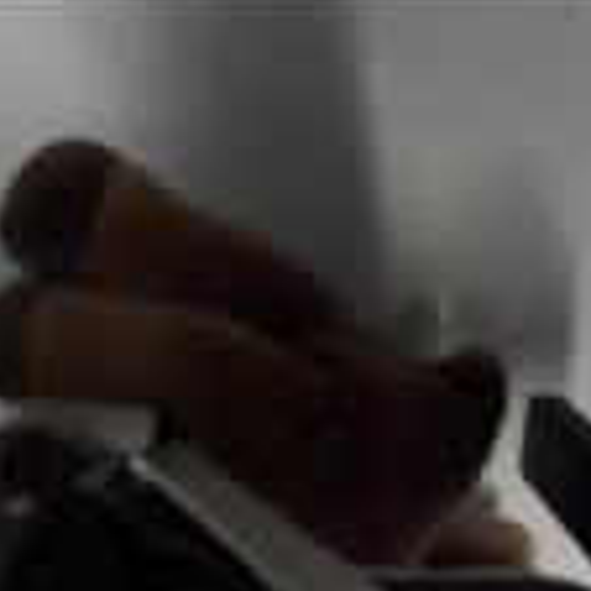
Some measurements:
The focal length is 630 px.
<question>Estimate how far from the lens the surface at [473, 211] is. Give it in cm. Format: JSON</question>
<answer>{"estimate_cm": 16.7}</answer>
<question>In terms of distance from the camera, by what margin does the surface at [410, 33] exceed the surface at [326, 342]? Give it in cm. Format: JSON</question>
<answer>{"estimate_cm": 2.6}</answer>
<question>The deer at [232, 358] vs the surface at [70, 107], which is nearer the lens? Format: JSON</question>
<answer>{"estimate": "deer at [232, 358]"}</answer>
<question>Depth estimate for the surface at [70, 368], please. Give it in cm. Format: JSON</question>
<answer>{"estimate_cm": 12.3}</answer>
